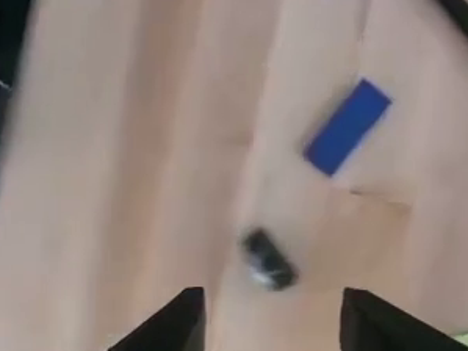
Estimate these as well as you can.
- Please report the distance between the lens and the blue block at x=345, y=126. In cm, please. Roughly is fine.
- 26 cm.
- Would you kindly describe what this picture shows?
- A blue block and a small, blurry dark object lie on a pale wooden surface, with two dark gripper fingers at the bottom edge.
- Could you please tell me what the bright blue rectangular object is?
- A blue block
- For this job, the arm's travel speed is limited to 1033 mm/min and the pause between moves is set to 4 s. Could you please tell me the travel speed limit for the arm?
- The arm's travel speed limit is 1033 mm/min.
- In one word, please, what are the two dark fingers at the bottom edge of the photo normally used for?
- Gripping
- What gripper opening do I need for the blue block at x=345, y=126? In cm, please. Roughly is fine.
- 2 cm.
